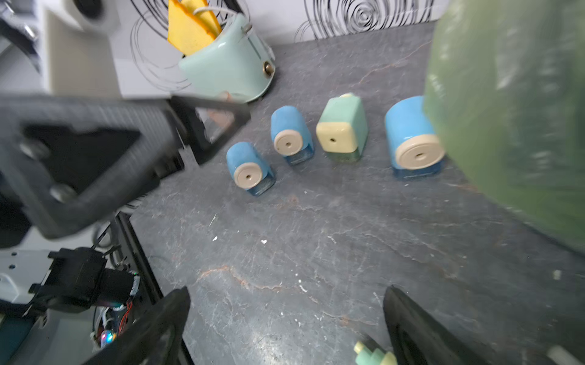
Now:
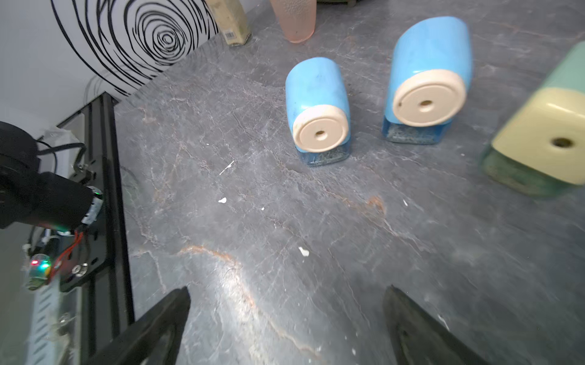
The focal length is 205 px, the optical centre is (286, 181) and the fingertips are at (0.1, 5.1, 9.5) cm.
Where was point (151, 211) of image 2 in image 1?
[173, 268]
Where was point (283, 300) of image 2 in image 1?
[259, 271]
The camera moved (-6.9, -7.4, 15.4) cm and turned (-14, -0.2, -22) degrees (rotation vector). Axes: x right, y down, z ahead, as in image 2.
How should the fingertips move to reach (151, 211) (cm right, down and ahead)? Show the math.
In image 1: (173, 268)
Lens distortion: small, but non-square pixels can throw off triangulation
Depth: about 27.7 cm
Right of the camera: about -18.3 cm
Down from the camera: about 3.8 cm
From the fingertips = (right, down, depth) - fingertips = (-18.3, 3.8, 27.7) - (0.1, 5.1, 9.5) = (-18.4, -1.3, 18.2) cm
If I closed now, would that point be between the fingertips? no
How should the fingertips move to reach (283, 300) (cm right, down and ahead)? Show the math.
In image 1: (259, 271)
Lens distortion: small
With the camera's turn undone = (259, 271) rotated by (14, 0.2, 22) degrees = (241, 202)
Disparity in y = 202 - 300 = -98 px
Pixels from centre = 202 - 181 = 21 px
Depth = (focal length * move down - pixels from centre * move ahead) / disparity = (205 * (-7.4) - 21 * 15.4) / (-98) = (-1517 - 323.4) / (-98) = -1840.4 / (-98) = 18.8 cm
Right of the camera: about -0.3 cm
Down from the camera: about 10.2 cm
From the fingertips = (right, down, depth) - fingertips = (-0.3, 10.2, 18.8) - (0.1, 5.1, 9.5) = (-0.4, 5.1, 9.3) cm
If I closed now, would that point be between the fingertips? no
